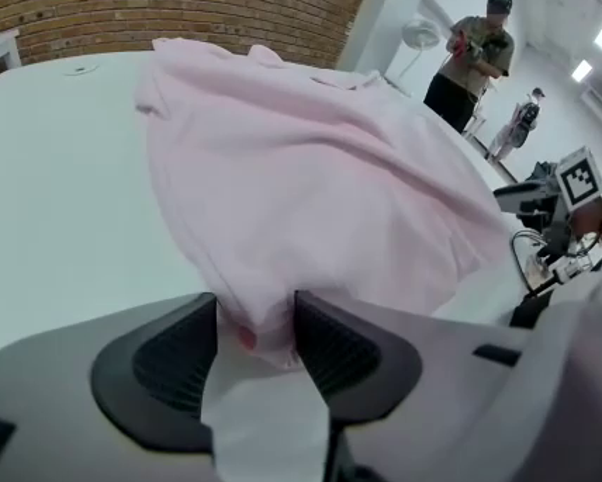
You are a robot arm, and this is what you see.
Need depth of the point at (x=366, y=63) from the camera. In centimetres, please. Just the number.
130.5
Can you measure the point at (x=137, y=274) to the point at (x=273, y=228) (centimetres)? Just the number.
8.2
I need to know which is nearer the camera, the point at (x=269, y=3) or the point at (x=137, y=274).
point at (x=137, y=274)
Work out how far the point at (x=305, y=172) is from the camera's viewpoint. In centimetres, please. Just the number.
14.0
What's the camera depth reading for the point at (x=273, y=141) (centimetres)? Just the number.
13.8
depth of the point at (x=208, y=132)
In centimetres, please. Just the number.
12.6
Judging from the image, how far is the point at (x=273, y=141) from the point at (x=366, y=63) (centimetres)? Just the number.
181.8
